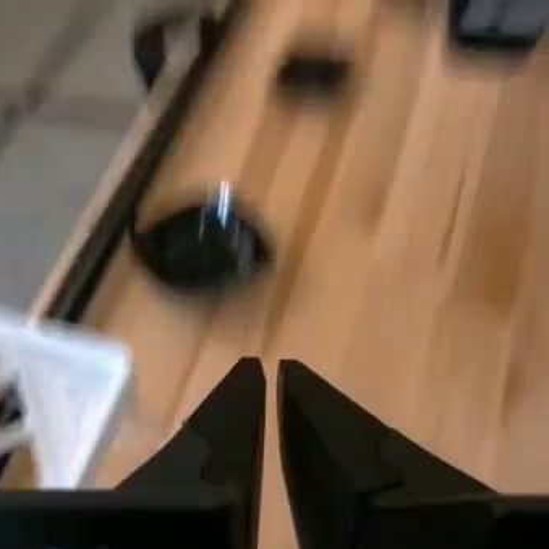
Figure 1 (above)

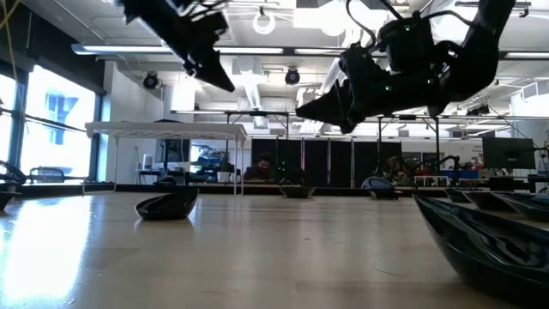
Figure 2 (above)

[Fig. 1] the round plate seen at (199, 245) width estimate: 7.7 centimetres.
